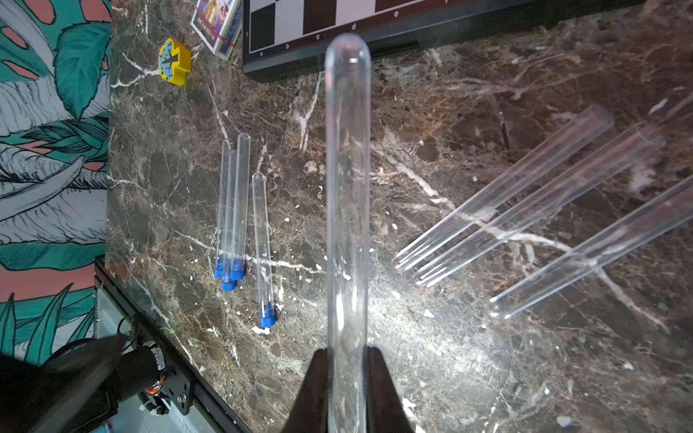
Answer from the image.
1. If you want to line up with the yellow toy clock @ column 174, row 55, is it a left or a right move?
left
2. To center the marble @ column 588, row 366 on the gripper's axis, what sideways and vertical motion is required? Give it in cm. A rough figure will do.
right: 15 centimeters / down: 5 centimeters
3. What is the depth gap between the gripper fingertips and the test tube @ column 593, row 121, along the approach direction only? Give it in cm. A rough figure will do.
approx. 9 centimeters
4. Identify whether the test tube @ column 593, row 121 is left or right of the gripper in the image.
right
